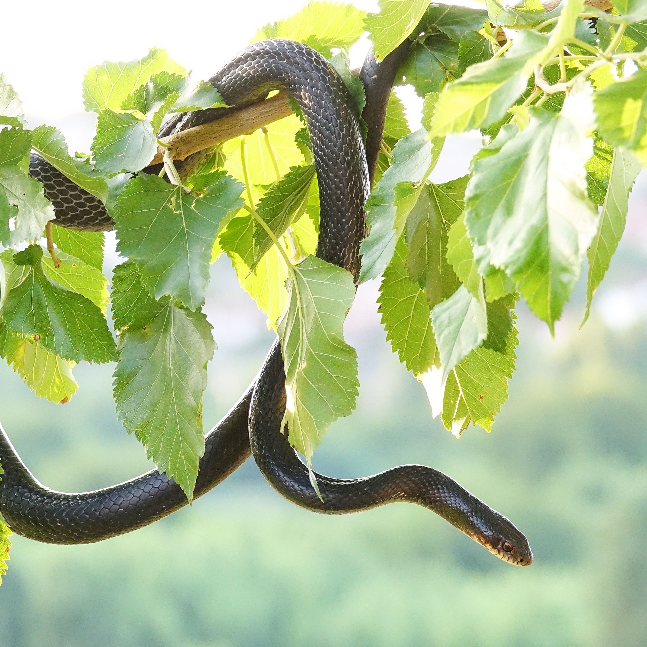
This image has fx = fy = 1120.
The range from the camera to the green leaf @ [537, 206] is 68.7cm.
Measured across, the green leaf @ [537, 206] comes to 7.9cm.
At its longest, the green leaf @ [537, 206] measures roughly 14.0cm.
